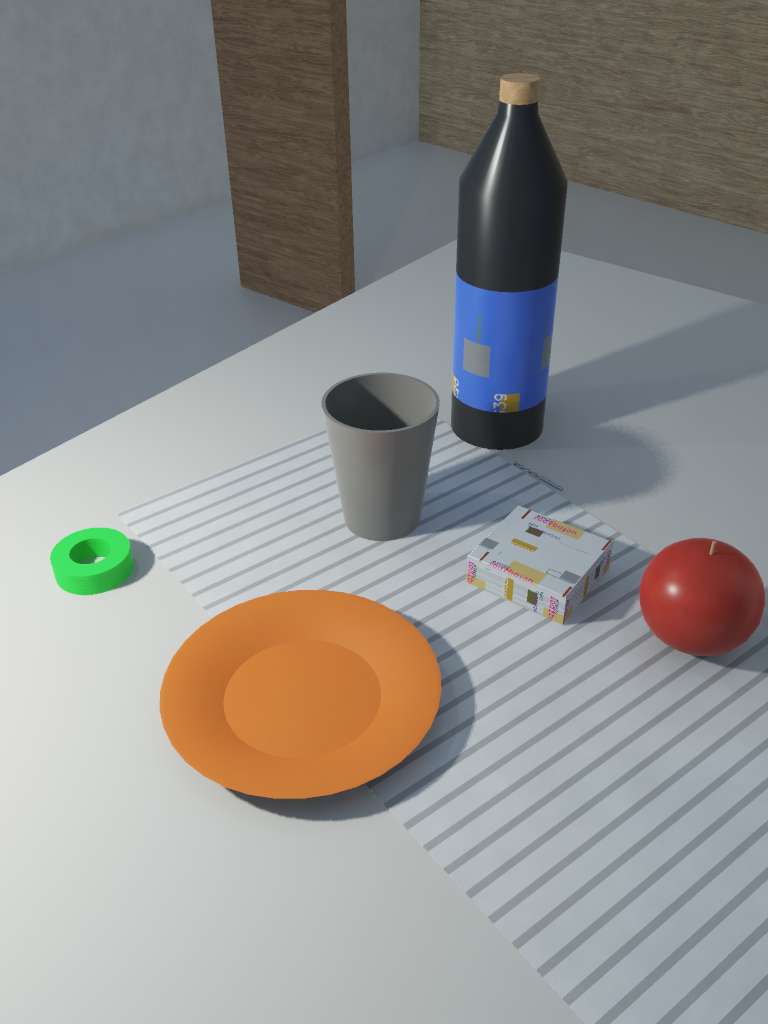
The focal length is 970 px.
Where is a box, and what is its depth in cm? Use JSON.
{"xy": [539, 563], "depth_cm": 72.3}
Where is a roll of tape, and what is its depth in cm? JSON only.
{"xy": [96, 572], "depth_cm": 73.5}
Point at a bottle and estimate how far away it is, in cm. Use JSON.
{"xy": [507, 274], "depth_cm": 79.5}
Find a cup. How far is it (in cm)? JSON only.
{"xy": [383, 458], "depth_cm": 73.0}
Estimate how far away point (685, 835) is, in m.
0.567
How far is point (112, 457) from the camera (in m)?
0.896
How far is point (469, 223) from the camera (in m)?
0.789
